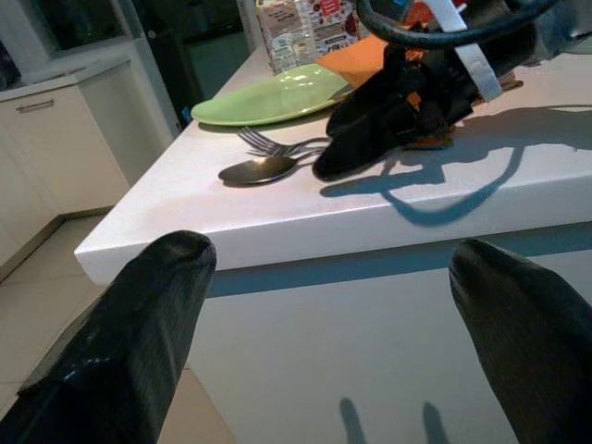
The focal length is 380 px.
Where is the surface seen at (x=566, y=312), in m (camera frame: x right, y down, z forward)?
(0.045, 0.015, 0.063)

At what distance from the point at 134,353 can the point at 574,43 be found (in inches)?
9.90

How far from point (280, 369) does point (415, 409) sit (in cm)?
15.0

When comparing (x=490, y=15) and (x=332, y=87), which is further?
(x=332, y=87)

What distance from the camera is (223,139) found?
424mm

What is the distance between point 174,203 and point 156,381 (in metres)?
0.257

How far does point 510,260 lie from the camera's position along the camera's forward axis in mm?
80

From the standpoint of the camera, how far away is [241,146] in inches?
15.37

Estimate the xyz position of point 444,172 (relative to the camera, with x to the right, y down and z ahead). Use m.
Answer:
(0.099, -0.033, 0.253)

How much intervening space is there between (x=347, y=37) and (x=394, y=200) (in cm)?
42.0

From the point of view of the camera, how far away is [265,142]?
0.374 metres

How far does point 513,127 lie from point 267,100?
32.6 cm

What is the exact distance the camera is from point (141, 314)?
0.064m

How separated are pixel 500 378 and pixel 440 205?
16.6 cm

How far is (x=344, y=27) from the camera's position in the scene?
559 mm

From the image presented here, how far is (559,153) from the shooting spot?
241 mm

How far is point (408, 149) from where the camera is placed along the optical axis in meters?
0.293

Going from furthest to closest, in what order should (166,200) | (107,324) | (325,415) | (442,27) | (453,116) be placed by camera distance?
1. (325,415)
2. (166,200)
3. (453,116)
4. (442,27)
5. (107,324)

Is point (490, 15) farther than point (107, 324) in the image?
Yes

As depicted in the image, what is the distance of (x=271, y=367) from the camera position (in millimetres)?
364

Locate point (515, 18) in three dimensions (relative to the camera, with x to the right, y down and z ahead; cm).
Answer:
(8.2, -7.7, 14.1)

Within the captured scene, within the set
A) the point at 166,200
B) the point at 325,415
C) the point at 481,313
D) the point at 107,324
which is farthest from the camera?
the point at 325,415
